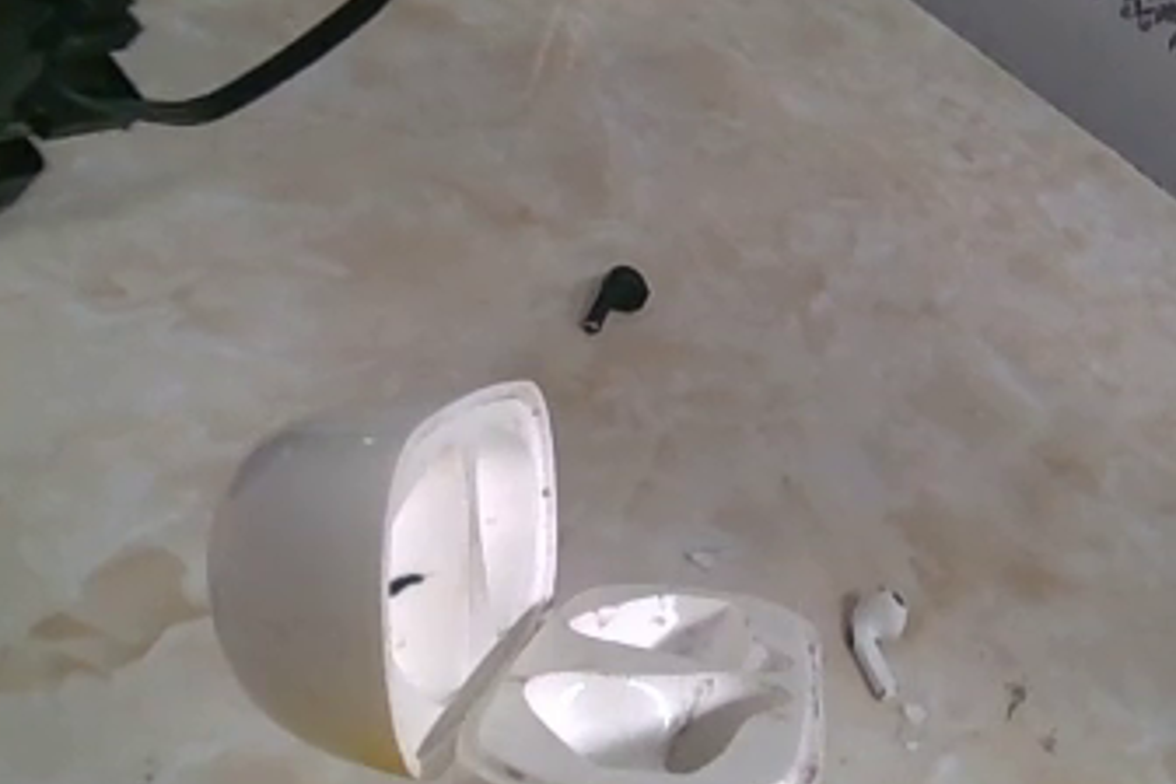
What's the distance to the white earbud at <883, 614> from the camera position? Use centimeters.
Roughly 39.2 centimeters.
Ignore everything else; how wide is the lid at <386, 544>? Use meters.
It measures about 0.021 meters.
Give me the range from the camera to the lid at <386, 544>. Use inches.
3.0 inches from the camera.
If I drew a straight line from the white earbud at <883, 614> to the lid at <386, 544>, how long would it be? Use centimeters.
Somewhere around 33.2 centimeters.
